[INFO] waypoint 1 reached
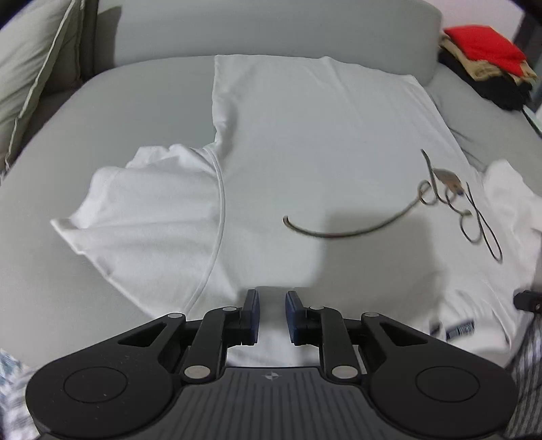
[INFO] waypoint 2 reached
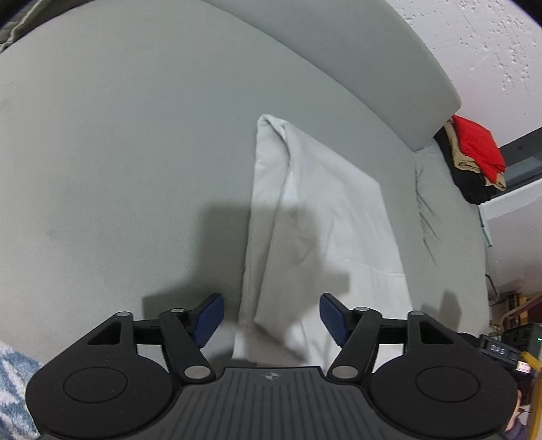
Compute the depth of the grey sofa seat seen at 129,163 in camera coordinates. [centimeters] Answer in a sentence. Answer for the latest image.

I'd say 15.9 centimetres.

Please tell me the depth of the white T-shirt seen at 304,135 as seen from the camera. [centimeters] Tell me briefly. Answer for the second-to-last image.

Roughly 28.8 centimetres from the viewpoint.

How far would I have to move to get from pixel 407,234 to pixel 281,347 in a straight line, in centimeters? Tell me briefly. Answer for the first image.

Looks like 15.5 centimetres.

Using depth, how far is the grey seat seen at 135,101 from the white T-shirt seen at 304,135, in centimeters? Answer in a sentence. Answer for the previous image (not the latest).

That's roughly 28.0 centimetres.

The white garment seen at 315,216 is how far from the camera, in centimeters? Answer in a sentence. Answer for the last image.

The depth is 22.5 centimetres.

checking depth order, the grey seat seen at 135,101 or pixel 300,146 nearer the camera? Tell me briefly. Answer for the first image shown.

Looks like pixel 300,146.

